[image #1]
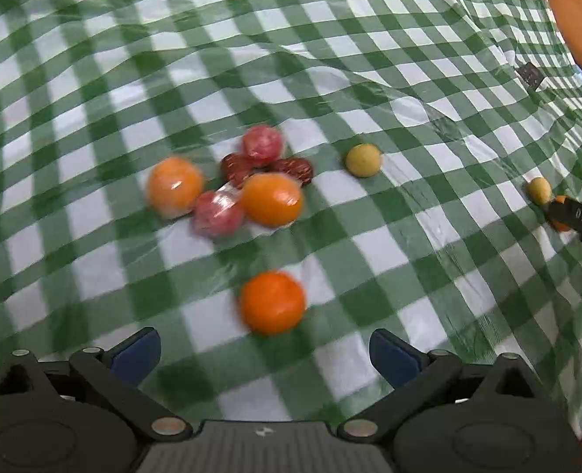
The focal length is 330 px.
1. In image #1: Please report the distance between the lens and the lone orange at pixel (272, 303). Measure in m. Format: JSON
{"answer_m": 0.17}
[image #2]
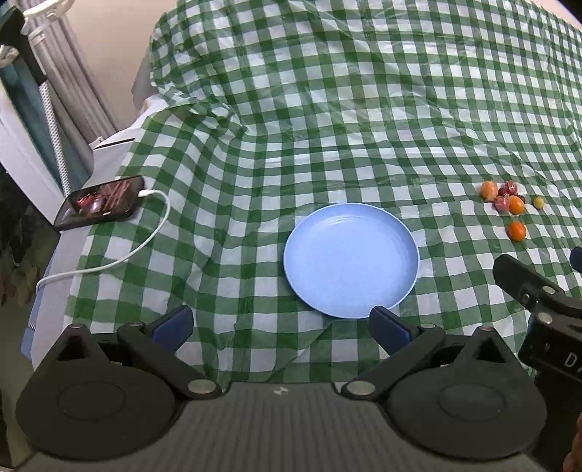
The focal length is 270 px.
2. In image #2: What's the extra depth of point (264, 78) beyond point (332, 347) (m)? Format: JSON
{"answer_m": 0.21}
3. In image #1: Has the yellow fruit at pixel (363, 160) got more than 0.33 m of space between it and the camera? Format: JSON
{"answer": false}
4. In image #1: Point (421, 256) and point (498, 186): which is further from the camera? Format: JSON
{"answer": "point (498, 186)"}
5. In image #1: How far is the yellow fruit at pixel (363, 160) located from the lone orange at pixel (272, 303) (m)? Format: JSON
{"answer_m": 0.13}
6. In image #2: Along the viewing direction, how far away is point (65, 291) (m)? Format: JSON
{"answer_m": 0.24}
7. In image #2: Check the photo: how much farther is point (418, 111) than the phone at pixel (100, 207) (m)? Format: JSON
{"answer_m": 0.22}
